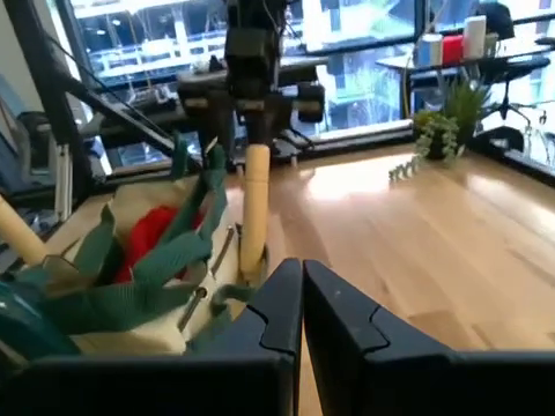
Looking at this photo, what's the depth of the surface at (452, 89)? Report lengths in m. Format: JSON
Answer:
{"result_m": 0.622}
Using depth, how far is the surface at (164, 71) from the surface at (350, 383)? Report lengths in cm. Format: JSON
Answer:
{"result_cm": 380.7}
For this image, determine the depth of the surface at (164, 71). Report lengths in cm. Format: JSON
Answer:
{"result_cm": 347.1}
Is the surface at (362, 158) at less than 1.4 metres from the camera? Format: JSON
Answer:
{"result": true}
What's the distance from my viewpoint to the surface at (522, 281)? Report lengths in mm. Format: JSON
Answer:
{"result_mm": 349}
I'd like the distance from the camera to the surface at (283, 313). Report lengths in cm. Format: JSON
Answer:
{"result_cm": 7.1}
